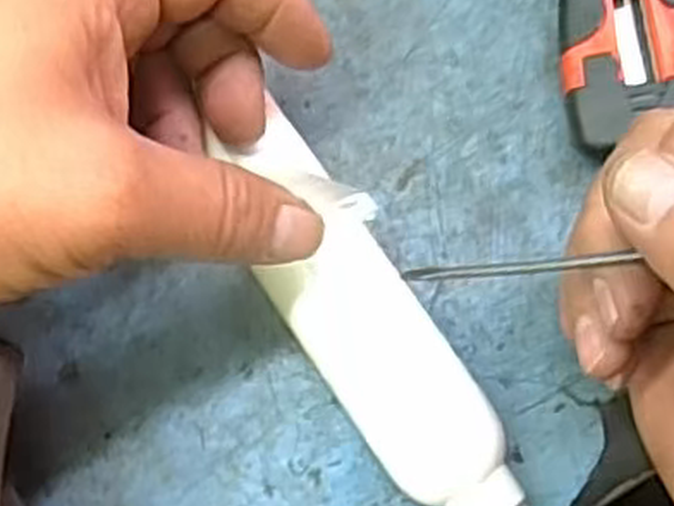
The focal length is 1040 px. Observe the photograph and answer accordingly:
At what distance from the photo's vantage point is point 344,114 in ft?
1.072

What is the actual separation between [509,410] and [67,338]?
0.131m

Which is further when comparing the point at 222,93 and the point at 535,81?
the point at 535,81

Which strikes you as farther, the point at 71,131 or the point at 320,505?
the point at 320,505

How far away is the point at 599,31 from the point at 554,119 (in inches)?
1.18

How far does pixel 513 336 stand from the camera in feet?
1.007

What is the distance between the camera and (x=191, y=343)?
1.008 ft

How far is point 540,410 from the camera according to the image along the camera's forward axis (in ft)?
0.988

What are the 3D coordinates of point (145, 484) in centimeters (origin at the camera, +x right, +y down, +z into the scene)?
(-5.4, 6.5, 29.8)

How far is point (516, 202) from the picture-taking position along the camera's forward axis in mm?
317

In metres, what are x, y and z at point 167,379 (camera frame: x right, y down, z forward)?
(-0.049, 0.037, 0.305)

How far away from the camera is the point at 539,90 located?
0.326 meters

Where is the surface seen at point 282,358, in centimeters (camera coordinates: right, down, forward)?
(-1.6, 3.1, 30.6)

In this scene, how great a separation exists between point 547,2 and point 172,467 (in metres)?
0.187

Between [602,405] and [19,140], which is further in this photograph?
[602,405]

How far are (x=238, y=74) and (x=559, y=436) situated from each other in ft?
0.448

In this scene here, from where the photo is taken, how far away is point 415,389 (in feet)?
0.936

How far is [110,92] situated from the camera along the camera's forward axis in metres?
0.237

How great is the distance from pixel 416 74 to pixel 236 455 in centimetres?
13.0

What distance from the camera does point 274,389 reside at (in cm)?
30.3

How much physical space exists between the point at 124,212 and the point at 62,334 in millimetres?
104

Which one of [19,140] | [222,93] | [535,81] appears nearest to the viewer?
[19,140]

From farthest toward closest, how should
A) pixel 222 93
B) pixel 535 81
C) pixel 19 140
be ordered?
1. pixel 535 81
2. pixel 222 93
3. pixel 19 140
